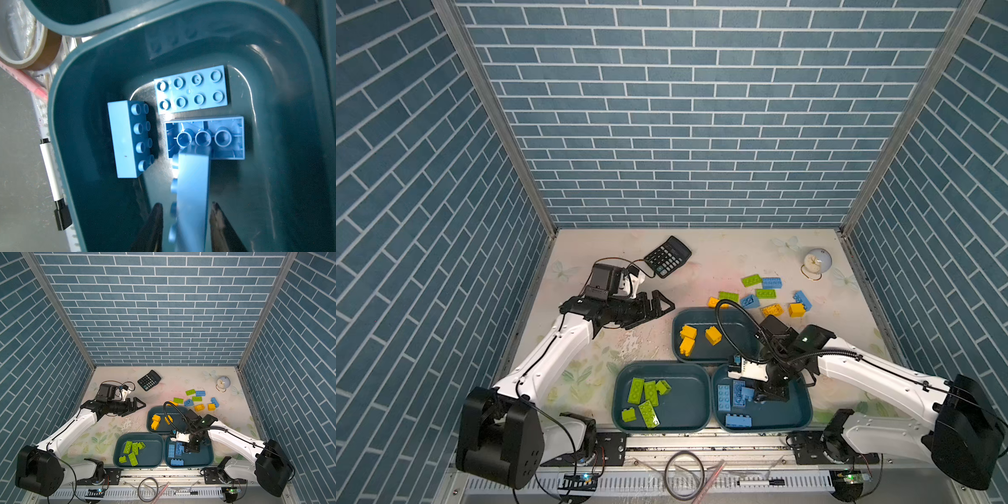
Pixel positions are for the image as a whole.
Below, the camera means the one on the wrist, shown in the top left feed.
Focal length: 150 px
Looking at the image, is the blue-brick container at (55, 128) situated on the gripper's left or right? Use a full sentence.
Aligning the TCP with the blue-brick container at (55, 128) requires a shift to the left.
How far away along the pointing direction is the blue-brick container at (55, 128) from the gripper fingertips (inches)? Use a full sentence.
Projected onto the approach axis, the distance from the fingertips to the blue-brick container at (55, 128) comes to 1.3 in.
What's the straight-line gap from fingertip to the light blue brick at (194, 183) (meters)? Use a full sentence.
Measured at the fingertips, my distance to the light blue brick at (194, 183) is 0.020 m.
